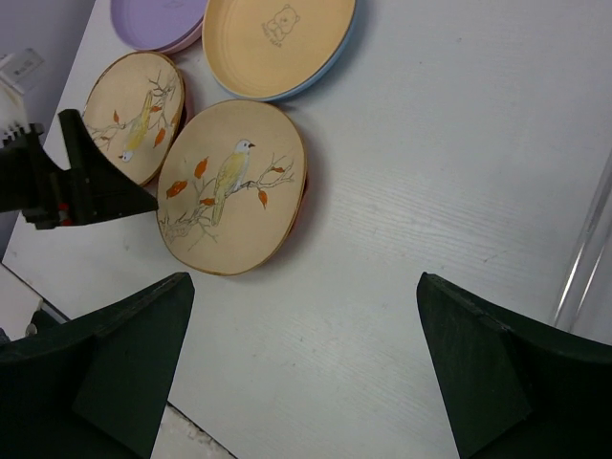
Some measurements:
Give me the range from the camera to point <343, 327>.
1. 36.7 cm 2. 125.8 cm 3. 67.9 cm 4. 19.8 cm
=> 1.
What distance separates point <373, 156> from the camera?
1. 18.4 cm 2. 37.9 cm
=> 2.
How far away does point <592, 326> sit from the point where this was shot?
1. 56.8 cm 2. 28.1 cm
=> 2.
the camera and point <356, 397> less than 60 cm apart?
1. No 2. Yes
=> 2.
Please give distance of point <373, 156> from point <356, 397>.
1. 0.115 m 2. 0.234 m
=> 2.
